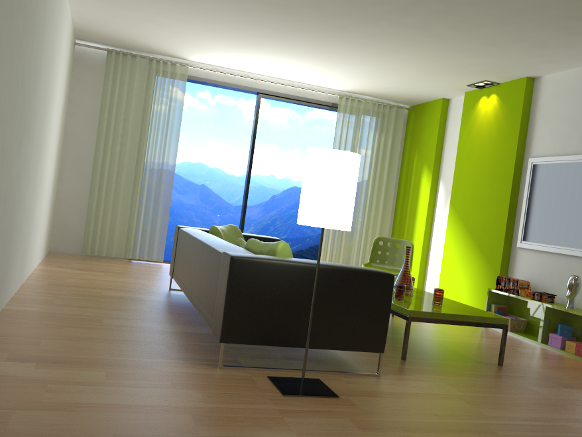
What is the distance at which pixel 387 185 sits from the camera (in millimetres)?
8453

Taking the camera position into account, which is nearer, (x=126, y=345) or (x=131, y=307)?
(x=126, y=345)

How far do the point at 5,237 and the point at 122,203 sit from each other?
147 inches

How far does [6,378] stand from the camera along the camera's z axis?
2.60 meters

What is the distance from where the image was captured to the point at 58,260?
6590mm

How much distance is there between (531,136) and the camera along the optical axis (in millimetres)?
6236

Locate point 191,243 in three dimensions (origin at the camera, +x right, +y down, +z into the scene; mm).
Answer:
(-771, 196, 4552)

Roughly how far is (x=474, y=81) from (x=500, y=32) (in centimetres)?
178

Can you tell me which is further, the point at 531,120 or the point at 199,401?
the point at 531,120

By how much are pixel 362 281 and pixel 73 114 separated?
204 inches

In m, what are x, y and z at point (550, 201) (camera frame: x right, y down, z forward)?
(2.54, -0.17, 5.83)

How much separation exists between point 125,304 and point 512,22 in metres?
3.82

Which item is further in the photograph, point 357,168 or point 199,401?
point 357,168

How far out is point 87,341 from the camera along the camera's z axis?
340 centimetres

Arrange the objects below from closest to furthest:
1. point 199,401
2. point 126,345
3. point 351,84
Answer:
point 199,401, point 126,345, point 351,84

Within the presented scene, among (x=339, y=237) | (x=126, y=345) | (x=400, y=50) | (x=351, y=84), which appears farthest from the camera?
(x=339, y=237)

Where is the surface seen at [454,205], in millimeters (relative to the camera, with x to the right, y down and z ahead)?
(1993, -162, 7241)

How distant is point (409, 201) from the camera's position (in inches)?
326

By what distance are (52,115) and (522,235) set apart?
4.83 metres

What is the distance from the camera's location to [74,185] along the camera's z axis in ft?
23.9

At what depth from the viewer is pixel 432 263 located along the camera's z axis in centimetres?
773

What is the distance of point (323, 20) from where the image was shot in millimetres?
5280

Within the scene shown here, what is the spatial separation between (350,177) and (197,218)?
37.1ft
